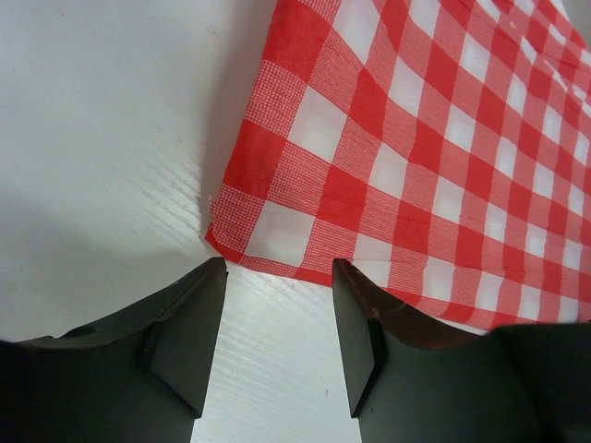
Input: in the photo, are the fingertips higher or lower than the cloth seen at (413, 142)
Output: lower
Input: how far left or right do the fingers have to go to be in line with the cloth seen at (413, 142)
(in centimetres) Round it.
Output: 8 right
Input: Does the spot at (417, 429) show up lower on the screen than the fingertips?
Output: yes
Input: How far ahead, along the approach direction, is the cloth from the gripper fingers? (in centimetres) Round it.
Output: 10
